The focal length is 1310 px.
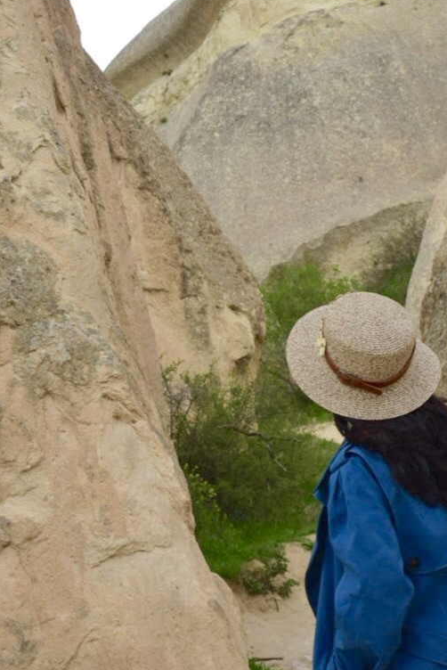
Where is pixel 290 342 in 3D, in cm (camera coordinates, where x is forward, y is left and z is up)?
(242, -12, -1)

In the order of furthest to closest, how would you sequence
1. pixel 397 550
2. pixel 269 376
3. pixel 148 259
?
pixel 269 376 > pixel 148 259 > pixel 397 550

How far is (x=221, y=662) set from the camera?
14.2 ft

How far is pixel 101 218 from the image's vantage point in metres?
5.65

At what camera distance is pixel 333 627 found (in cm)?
232

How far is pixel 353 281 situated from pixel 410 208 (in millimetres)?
1329

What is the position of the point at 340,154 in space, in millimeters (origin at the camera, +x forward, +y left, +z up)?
(17854, -1610, 2472)

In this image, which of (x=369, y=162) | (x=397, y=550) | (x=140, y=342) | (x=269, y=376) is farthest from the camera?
(x=369, y=162)

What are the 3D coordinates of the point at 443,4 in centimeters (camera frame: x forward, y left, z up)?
(1942, -335, 501)

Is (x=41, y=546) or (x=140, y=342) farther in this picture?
(x=140, y=342)

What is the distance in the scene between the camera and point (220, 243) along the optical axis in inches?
372

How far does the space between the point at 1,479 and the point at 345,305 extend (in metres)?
2.08

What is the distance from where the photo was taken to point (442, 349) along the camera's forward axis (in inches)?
234

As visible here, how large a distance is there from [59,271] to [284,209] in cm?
1332

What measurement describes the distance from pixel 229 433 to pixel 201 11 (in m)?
13.9

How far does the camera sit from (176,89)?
69.8 feet

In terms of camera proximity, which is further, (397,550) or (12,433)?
(12,433)

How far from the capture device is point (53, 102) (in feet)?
16.1

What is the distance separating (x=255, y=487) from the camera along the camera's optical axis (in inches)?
334

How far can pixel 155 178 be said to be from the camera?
26.9ft

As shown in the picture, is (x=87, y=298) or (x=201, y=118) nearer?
(x=87, y=298)

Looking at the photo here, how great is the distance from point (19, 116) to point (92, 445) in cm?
120

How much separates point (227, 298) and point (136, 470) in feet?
15.8
